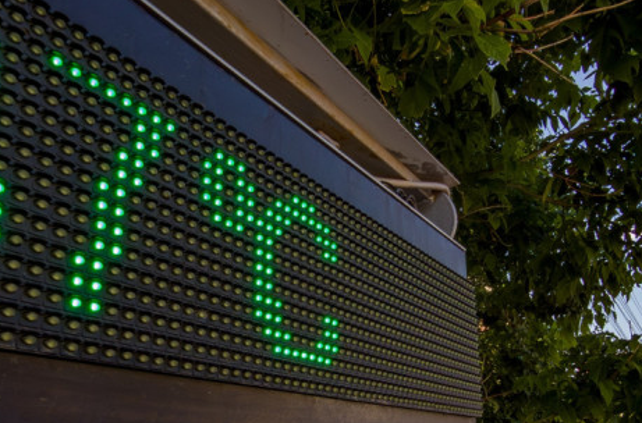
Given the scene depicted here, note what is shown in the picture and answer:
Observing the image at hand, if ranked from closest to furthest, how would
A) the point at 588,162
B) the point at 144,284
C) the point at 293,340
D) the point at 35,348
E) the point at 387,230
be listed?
the point at 35,348
the point at 144,284
the point at 293,340
the point at 387,230
the point at 588,162

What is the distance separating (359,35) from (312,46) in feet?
2.78

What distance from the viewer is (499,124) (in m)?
5.17

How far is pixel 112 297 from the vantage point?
1.11 metres

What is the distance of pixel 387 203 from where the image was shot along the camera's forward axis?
2.25 metres

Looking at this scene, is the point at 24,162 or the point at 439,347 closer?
the point at 24,162

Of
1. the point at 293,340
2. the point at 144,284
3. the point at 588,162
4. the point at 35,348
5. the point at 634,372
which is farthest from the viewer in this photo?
the point at 588,162

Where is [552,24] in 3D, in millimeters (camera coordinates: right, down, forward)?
(1093, -866, 3192)

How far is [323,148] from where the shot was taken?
6.32 feet

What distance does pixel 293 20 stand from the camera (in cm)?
194

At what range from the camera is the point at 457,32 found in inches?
95.4

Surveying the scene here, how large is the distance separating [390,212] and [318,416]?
0.89 m

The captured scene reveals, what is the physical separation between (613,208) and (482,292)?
198cm

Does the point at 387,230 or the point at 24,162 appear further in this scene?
the point at 387,230

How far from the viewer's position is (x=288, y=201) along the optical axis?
1.68m

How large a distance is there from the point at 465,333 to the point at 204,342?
5.35 feet

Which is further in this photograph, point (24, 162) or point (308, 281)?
point (308, 281)

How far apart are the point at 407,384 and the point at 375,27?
1791 mm

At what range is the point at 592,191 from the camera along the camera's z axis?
5228 mm

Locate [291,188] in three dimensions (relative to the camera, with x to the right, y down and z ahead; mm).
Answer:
(-66, -50, 1706)

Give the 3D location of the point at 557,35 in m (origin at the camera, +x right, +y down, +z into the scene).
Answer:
(1.47, -1.07, 4.19)

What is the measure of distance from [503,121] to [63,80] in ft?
13.8

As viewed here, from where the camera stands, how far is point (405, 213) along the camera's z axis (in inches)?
93.4
